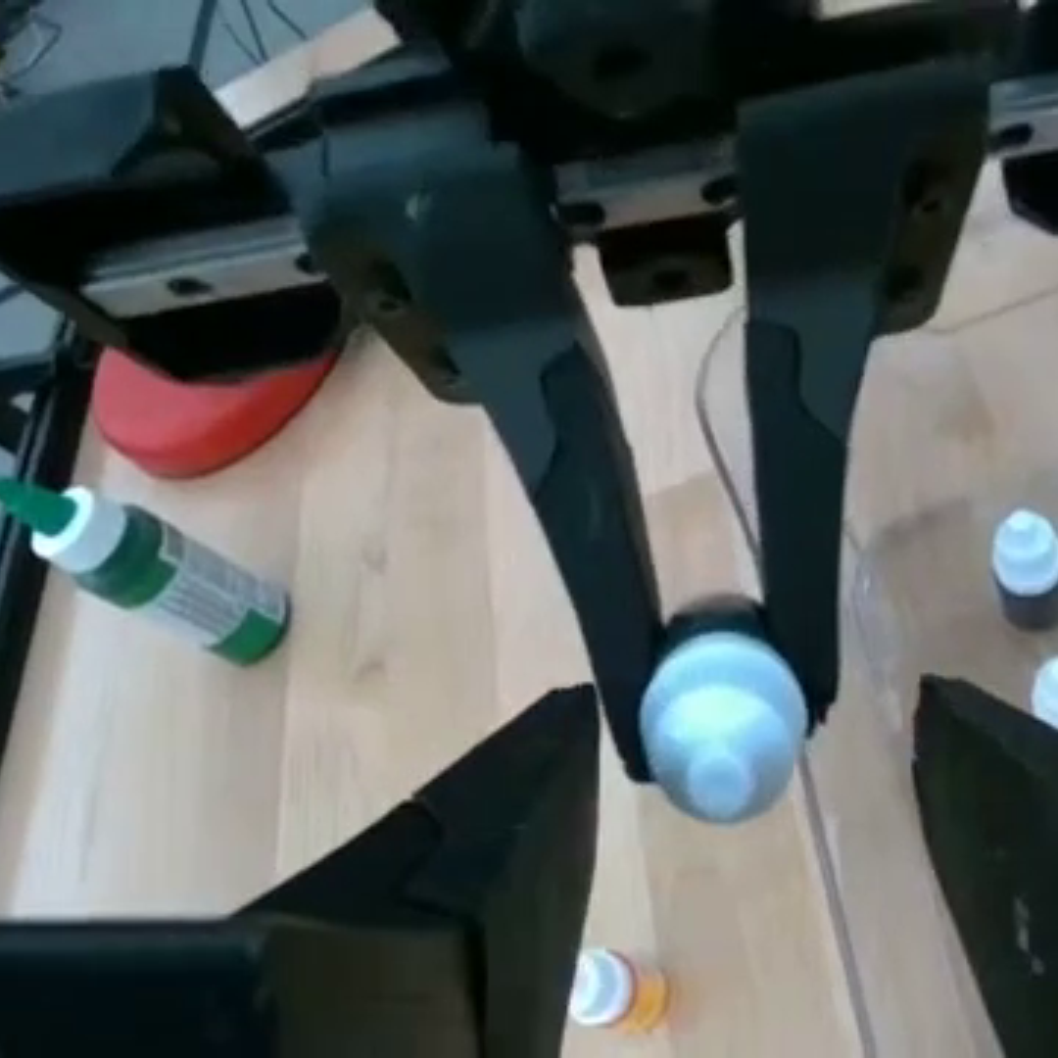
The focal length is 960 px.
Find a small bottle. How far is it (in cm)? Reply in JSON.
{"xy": [107, 542], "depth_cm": 32.3}
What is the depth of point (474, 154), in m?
0.111
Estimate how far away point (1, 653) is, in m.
0.436
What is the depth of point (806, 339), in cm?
10.7
